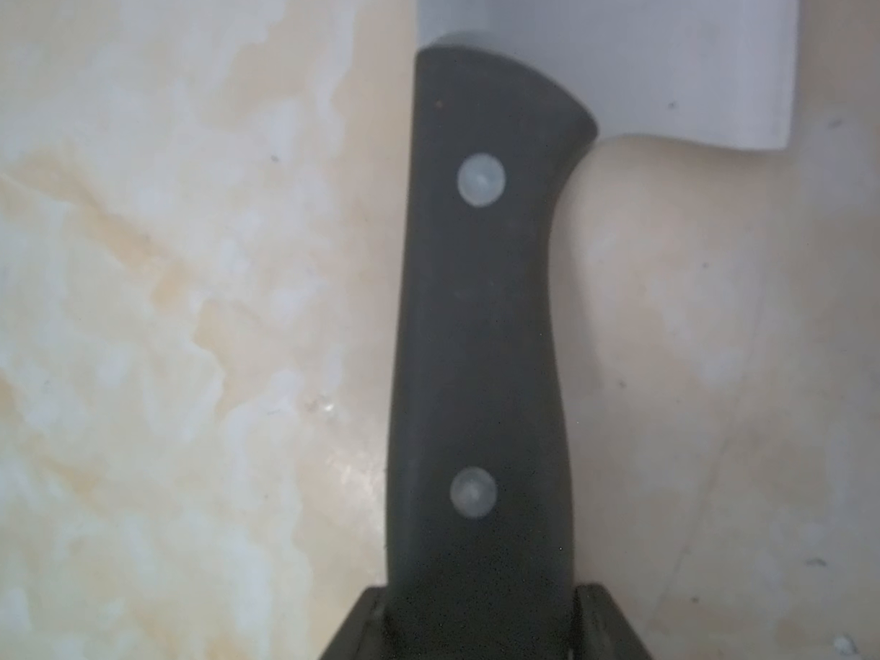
### Say whether the knife at (479,345) is less than 62 mm from the pincer tips. True or false?
true

